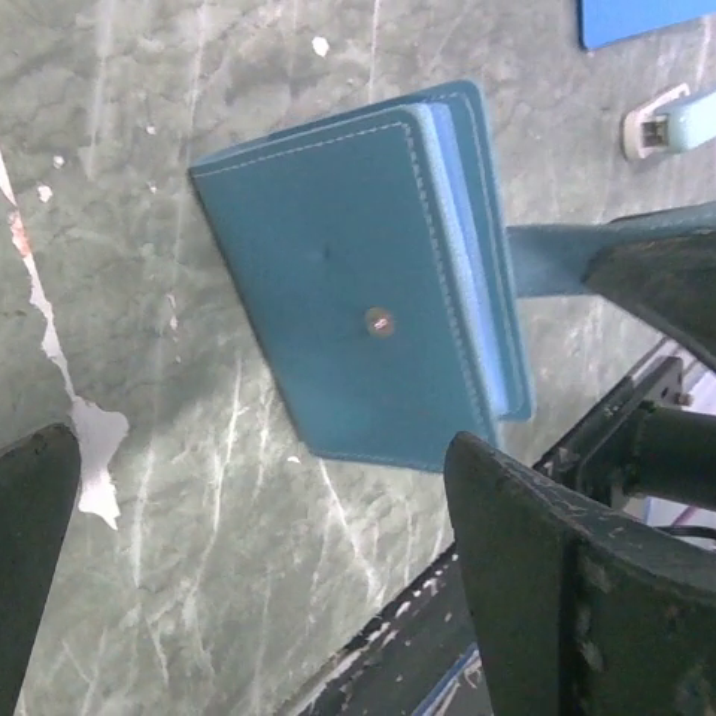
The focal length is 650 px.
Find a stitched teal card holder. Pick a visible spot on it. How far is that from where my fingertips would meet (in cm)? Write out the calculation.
Where the fingertips would meet: at (258, 437), depth ≈ 14.9 cm
Stitched teal card holder: at (370, 284), depth ≈ 17.1 cm
Ahead = object depth - fingertip depth = 17.1 - 14.9 = 2.2 cm
Right of the fingertips ≈ 2.9 cm
Down from the fingertips ≈ -3.8 cm
Distance = √(ahead² + right² + down²) = √(2.2² + 2.9² + (-3.8)²) = 5.3 cm
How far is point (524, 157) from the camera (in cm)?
31.8
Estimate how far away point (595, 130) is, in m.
0.37
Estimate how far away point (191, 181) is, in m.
0.19
